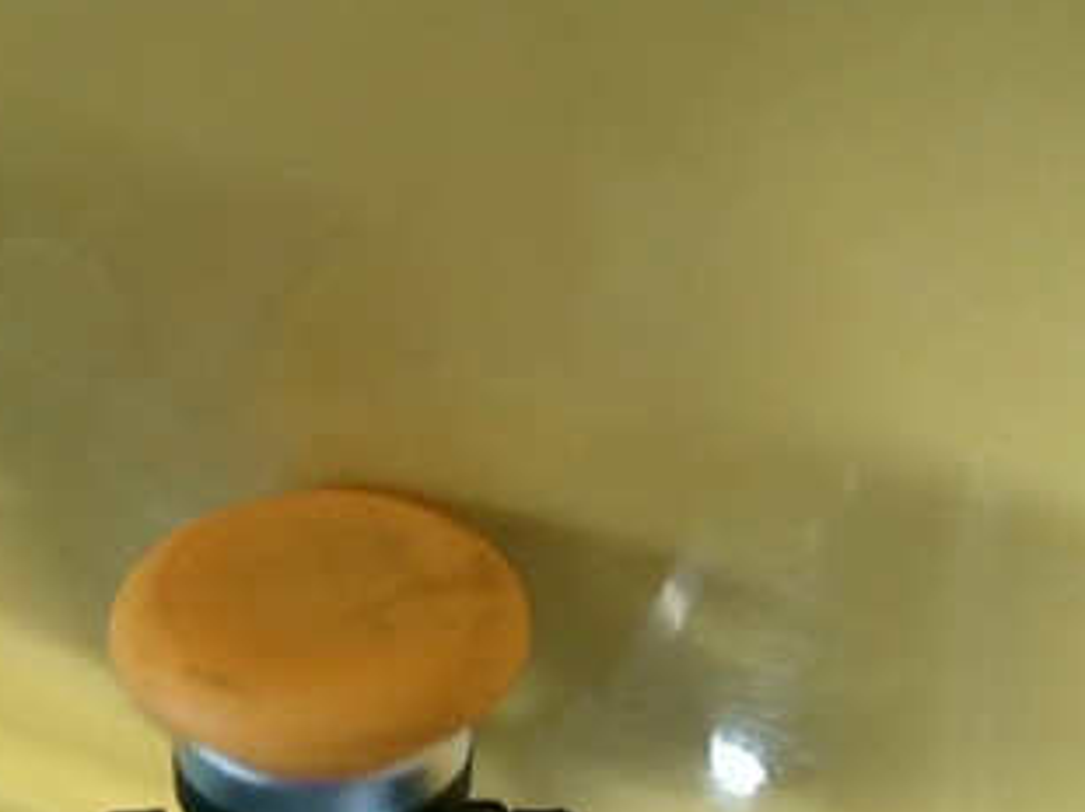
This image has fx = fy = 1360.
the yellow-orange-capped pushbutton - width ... 4.0 centimetres
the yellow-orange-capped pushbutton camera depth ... 12.4 centimetres
